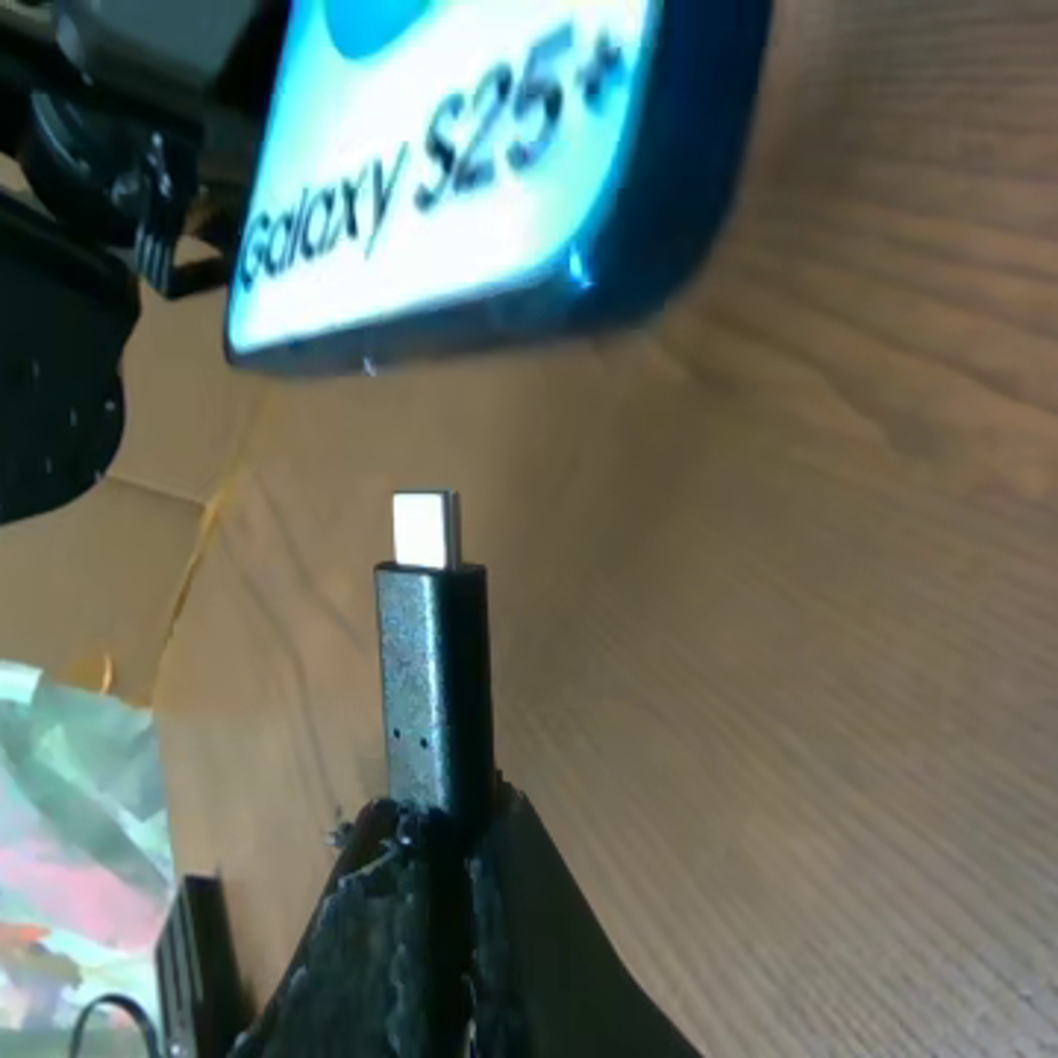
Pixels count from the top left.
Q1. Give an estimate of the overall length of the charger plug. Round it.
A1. 1 inch.

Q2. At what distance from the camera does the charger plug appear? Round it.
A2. 3 inches.

